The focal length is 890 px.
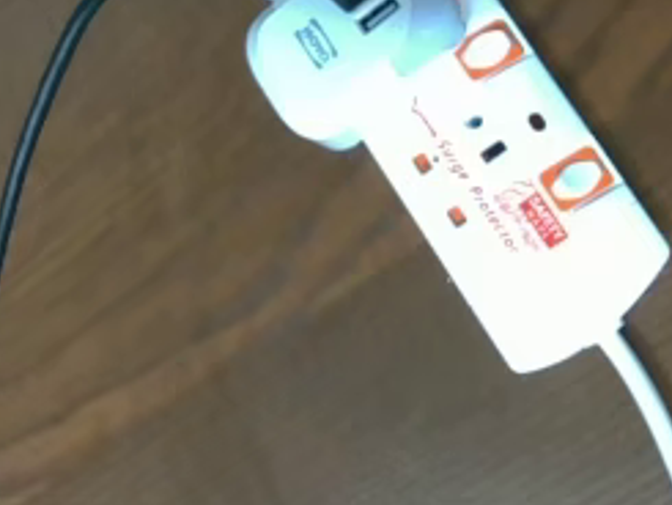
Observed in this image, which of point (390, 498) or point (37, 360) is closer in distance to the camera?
point (390, 498)

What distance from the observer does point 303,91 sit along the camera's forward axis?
294 millimetres

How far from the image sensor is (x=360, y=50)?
0.947 feet

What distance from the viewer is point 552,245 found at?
0.975 ft

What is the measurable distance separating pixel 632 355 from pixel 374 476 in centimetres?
10.7

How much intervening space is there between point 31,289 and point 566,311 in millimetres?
231

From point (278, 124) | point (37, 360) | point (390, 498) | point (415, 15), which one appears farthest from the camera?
point (37, 360)

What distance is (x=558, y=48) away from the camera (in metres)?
0.330

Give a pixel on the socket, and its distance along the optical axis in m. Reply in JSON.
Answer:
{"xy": [495, 177], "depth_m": 0.306}

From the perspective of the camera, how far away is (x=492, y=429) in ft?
1.066

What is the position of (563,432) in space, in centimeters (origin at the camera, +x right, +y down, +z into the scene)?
(8.2, 6.5, 31.7)

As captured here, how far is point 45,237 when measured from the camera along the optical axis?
0.392m

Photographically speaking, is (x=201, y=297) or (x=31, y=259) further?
(x=31, y=259)

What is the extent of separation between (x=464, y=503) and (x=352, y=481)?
0.044m

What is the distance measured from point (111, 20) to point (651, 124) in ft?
0.741

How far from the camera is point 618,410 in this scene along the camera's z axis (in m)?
0.312

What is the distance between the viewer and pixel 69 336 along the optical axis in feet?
1.260

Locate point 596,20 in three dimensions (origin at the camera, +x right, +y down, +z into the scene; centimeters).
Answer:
(9.4, -8.3, 32.6)
